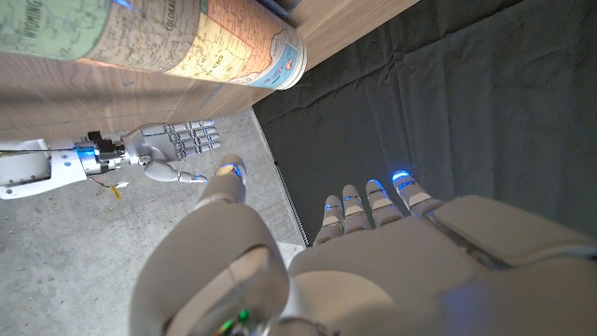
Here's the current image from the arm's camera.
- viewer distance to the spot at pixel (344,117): 74.1 centimeters
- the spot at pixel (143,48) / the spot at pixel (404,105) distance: 60.2 centimeters
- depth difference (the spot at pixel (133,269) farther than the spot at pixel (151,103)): 22.9 centimeters
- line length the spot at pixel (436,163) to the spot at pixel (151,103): 81.7 centimeters
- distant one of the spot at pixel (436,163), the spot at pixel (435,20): the spot at pixel (436,163)
